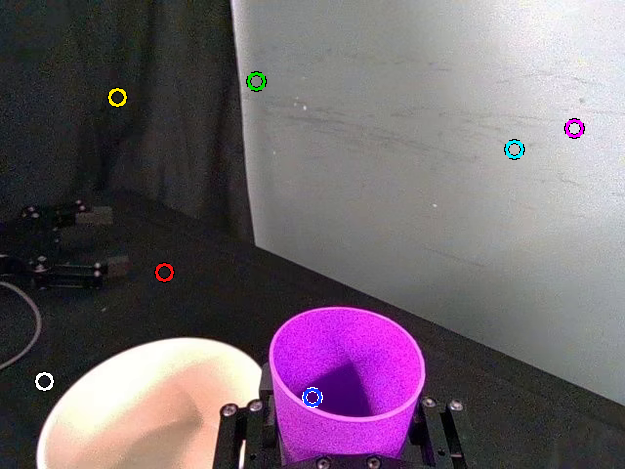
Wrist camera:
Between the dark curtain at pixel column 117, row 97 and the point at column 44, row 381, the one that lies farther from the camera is the dark curtain at pixel column 117, row 97.
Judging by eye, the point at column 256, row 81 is 89cm from the camera.
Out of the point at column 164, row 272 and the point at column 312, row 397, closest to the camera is the point at column 312, row 397.
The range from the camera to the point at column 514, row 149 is 61cm.
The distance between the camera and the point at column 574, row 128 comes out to 56cm.
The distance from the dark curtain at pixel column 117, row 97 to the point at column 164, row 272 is 47cm.
